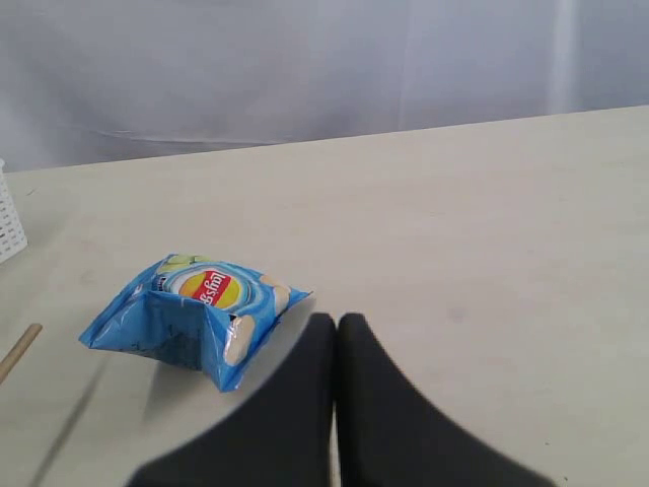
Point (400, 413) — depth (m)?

0.074 m

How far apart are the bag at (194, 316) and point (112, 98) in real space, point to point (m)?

0.744 m

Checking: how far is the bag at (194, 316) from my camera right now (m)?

0.304 m

